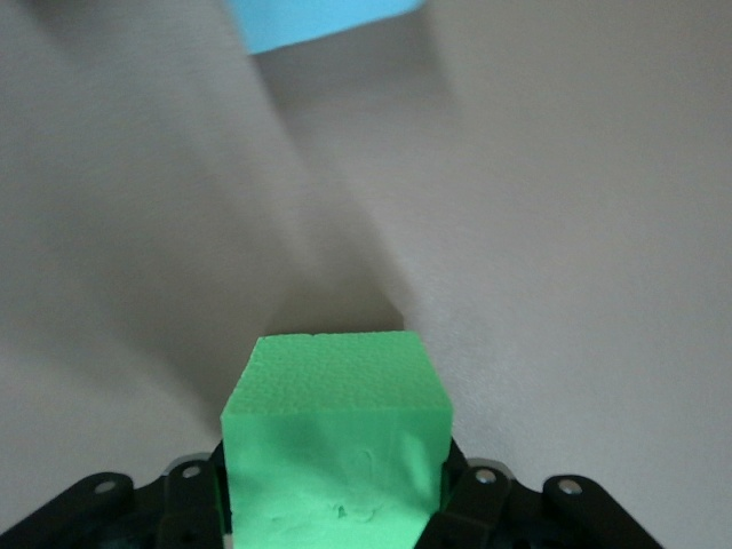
Compute the depth of the point at (140, 198) in camera coordinates. [meters] Roughly is fine.
I'd say 0.15m.
Between the green block at (332, 440) and the point at (390, 82), what's the distance, in meters? Roughly is fine.
0.12m
I'd like the distance from the camera to the green block at (332, 440). [meters] Roughly is fine.
0.12m, roughly.
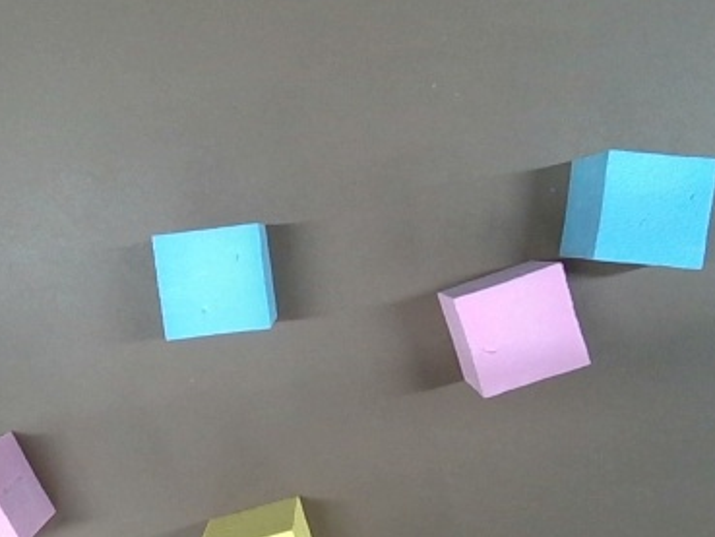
Compute the depth of the point at (62, 439) in camera coordinates. [meters] Roughly is fine.
I'd say 0.47m.
Between the point at (477, 146) and the point at (312, 384), what's the distance, in meters? Roughly is fine.
0.18m
I'd like the distance from the camera to the point at (243, 520). [meters] Roughly is fine.
0.46m, roughly.
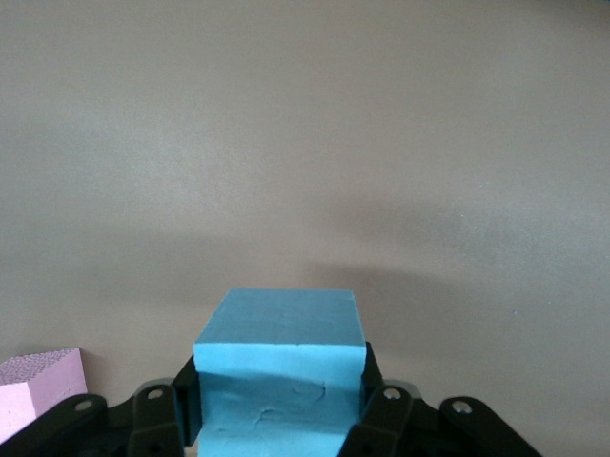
Compute the depth of the blue cube at (278, 366) in camera coordinates. [meters] Roughly is fine.
I'd say 0.13m.
Between the point at (156, 85) and the blue cube at (278, 366), what's the distance, in meters? Roughly is fine.
0.26m
I'd like the distance from the camera to the point at (422, 371). [meters] Roughly is fine.
0.32m, roughly.
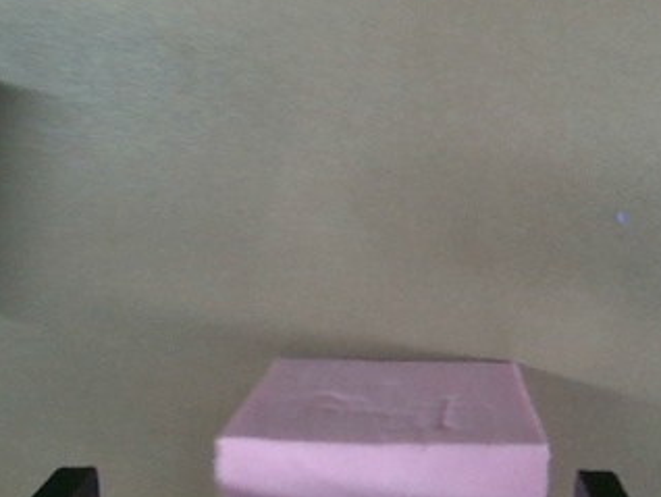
Compute the depth of the point at (15, 213) in camera coordinates. [meters] Roughly is fine.
I'd say 0.22m.
Between the point at (19, 298) and the point at (485, 80), what's the distance, in meters? Roughly is fine.
0.13m
I'd like the distance from the camera to the point at (125, 408). [meters] Roughly is fine.
0.22m, roughly.
